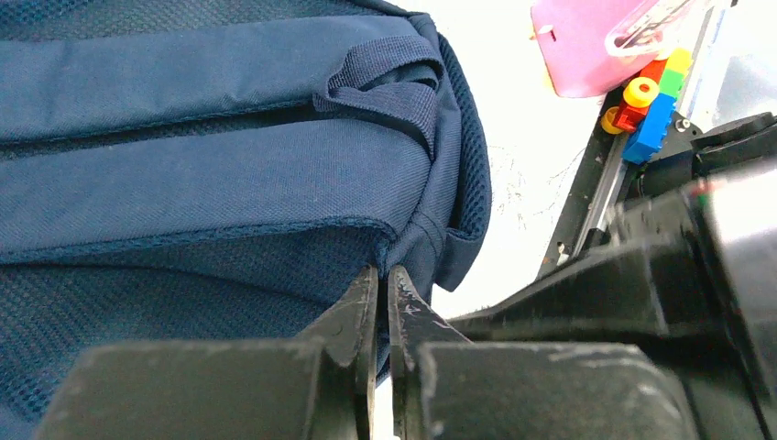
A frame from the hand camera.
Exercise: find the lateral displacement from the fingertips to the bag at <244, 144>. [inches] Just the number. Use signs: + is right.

-2.5

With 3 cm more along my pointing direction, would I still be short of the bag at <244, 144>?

yes

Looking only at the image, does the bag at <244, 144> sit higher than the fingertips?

yes

